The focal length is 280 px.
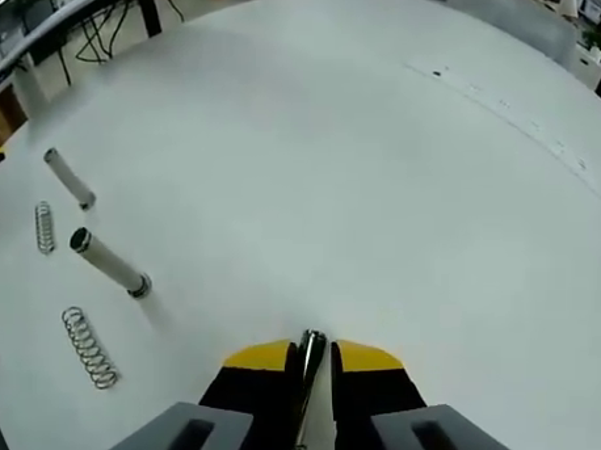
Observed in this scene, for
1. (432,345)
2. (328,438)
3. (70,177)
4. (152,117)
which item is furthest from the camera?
(152,117)

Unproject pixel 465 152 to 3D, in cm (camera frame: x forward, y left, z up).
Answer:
(19.6, -13.6, 6.0)

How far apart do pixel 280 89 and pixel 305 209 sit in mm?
144

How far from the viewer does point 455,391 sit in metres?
0.106

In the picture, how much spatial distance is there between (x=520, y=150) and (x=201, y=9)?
464.2cm

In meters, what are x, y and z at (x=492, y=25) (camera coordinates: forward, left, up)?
(0.542, -0.605, 0.627)

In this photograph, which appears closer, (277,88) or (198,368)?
(198,368)

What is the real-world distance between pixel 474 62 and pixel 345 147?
0.330m

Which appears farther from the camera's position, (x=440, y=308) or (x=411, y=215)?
(x=411, y=215)

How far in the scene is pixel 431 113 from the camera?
0.225 m

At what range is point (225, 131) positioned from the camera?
211 millimetres

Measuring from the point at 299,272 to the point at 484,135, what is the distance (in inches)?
8.49

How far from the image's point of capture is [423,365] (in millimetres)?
116

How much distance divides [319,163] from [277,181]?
0.033 m

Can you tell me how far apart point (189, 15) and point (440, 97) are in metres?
4.396

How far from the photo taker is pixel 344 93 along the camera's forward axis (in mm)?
239

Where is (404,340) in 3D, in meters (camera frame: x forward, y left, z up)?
(0.124, -0.052, -0.058)

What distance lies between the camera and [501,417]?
9.2cm

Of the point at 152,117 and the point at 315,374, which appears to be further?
the point at 152,117

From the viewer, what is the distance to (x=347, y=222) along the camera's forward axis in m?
0.162

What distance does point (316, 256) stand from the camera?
0.151m

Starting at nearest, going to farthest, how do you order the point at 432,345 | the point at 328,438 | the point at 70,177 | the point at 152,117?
the point at 328,438
the point at 432,345
the point at 70,177
the point at 152,117

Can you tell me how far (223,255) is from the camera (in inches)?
5.99
